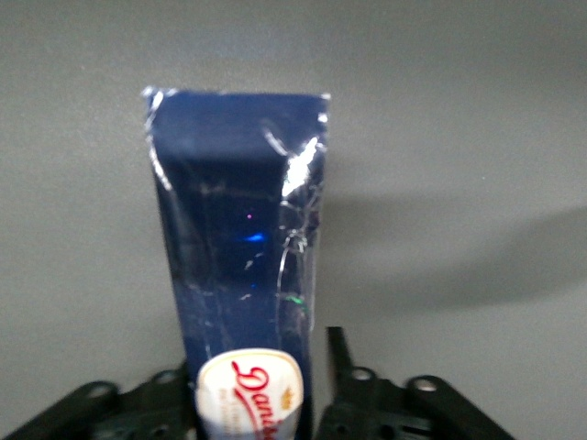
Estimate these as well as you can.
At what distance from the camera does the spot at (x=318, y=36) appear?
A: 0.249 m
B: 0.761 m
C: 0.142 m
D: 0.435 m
A
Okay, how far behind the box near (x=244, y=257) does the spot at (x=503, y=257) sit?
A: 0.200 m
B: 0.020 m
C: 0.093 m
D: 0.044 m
A
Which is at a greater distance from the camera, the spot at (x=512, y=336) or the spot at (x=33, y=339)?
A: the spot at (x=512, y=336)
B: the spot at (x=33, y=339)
A
